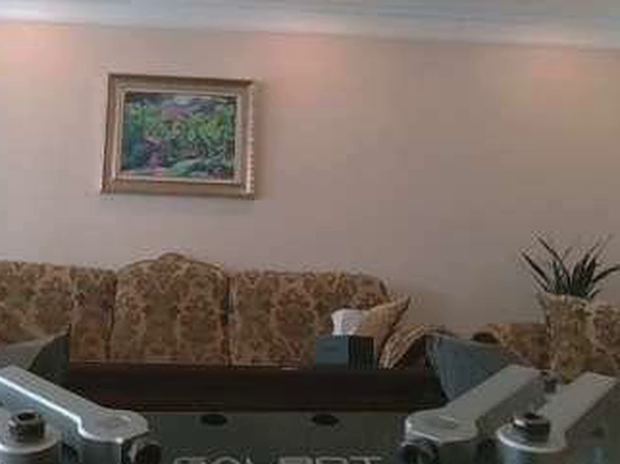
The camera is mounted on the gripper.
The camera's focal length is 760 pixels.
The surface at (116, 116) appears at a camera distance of thirteen feet.
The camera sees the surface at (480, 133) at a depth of fourteen feet.
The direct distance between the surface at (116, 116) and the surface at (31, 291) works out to three feet.
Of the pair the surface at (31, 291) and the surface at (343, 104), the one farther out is the surface at (343, 104).
